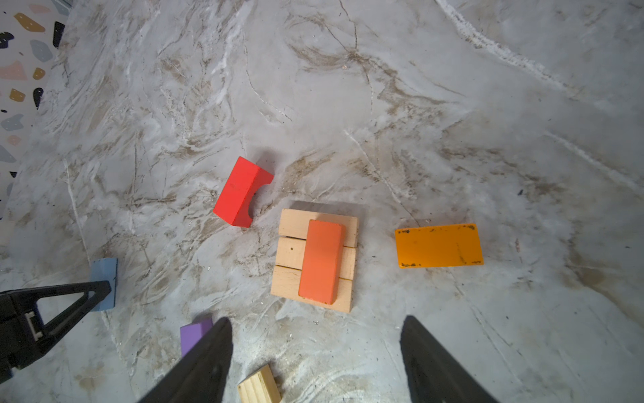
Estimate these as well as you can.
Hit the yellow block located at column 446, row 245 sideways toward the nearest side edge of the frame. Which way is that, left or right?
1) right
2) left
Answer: 1
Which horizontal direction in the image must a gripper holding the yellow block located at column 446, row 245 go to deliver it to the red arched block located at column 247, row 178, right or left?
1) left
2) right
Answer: 1
